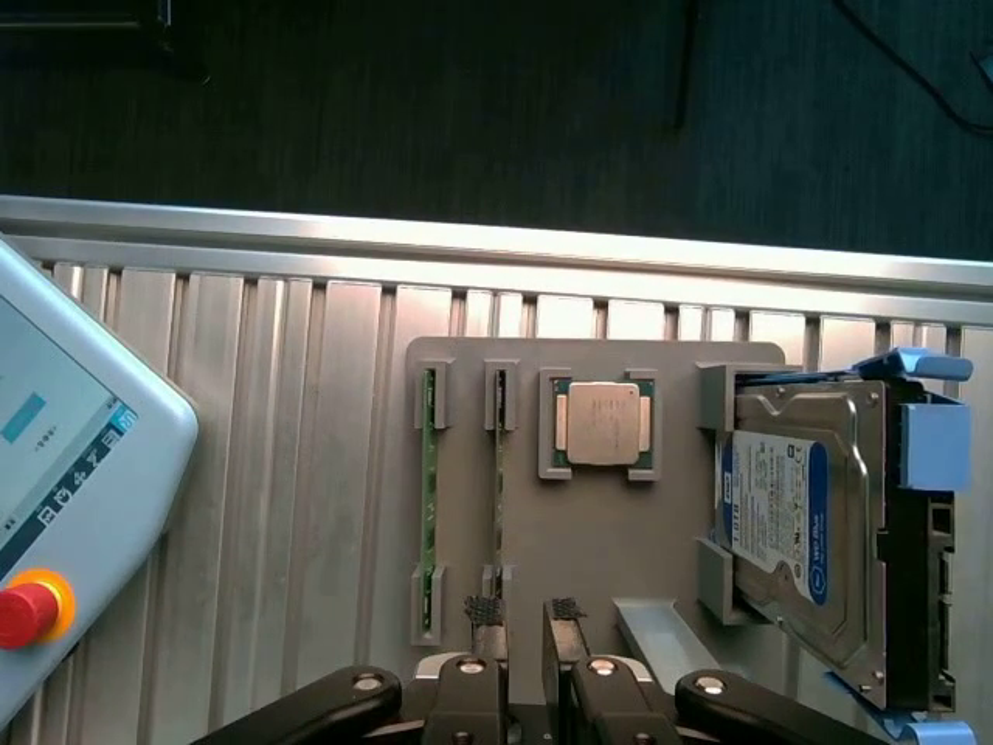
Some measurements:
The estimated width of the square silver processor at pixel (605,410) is 37 millimetres.
